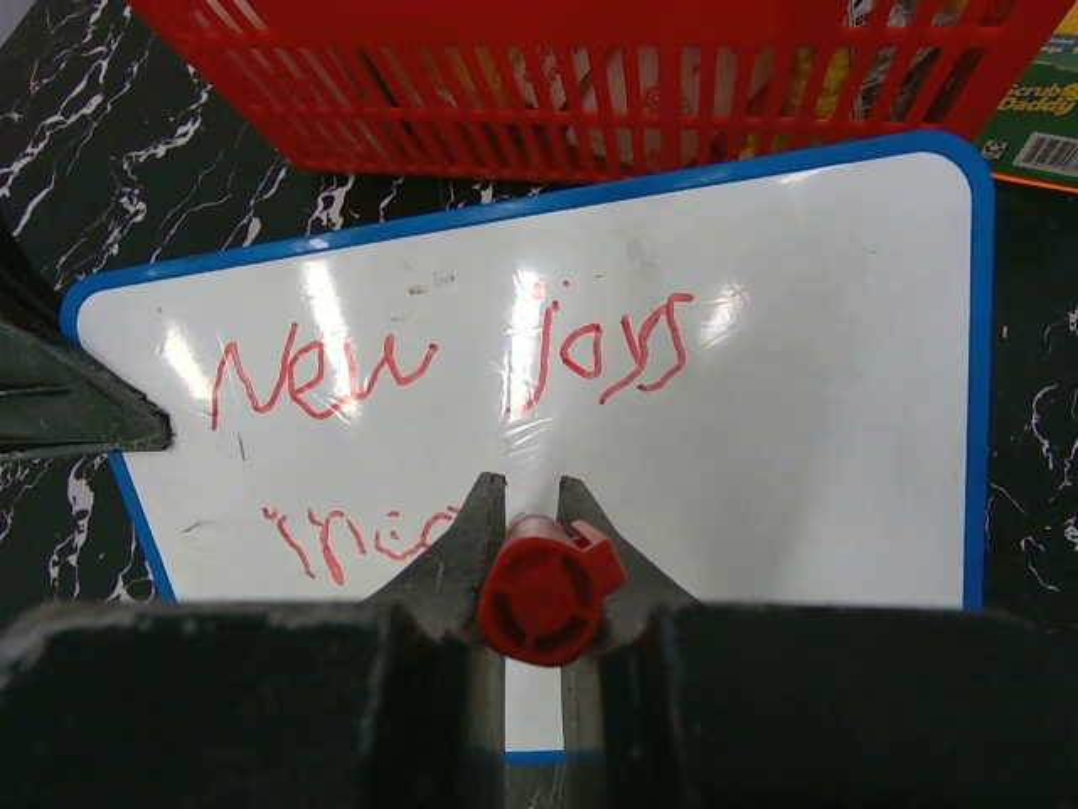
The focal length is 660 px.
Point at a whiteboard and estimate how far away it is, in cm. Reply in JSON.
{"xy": [743, 346], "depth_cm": 20.3}
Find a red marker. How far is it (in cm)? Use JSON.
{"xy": [548, 582], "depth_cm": 7.7}
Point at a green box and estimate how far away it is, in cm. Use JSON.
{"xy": [1028, 142], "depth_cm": 31.3}
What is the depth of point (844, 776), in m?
0.029
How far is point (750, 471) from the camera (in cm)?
21.4
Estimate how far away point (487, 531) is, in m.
0.109
